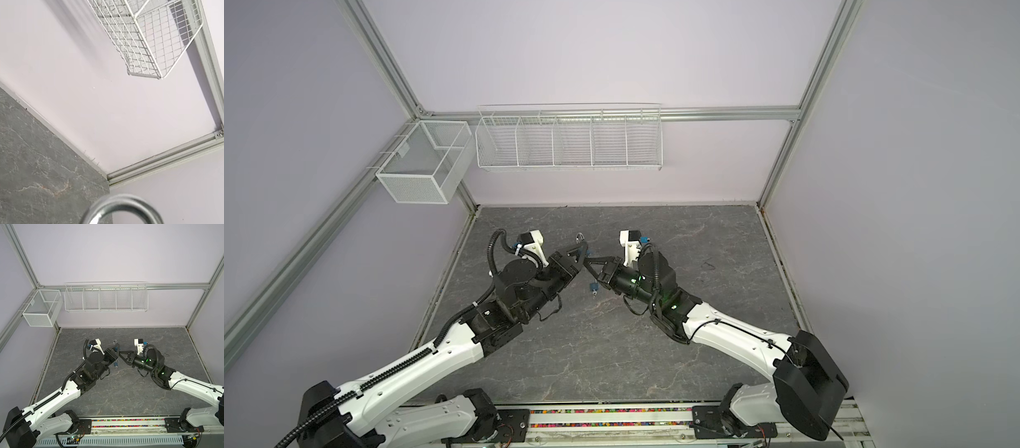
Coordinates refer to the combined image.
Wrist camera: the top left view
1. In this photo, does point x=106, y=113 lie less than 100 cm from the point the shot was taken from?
Yes
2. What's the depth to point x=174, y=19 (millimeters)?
547
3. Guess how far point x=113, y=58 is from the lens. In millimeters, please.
624
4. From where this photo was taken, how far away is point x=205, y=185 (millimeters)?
781
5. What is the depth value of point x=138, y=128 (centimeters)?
78.4
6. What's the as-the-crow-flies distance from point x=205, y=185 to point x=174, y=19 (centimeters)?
44.4
